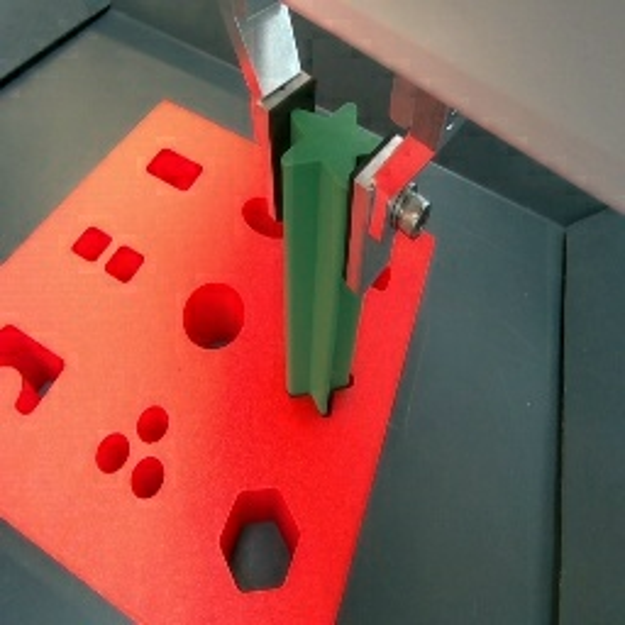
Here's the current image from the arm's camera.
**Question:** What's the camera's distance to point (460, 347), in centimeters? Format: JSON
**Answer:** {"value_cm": 29.5}

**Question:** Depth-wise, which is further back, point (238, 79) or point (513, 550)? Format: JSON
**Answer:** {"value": "point (238, 79)"}

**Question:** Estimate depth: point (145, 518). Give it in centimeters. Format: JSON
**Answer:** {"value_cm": 17.1}

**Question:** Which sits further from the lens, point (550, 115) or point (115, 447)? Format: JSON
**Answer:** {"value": "point (115, 447)"}

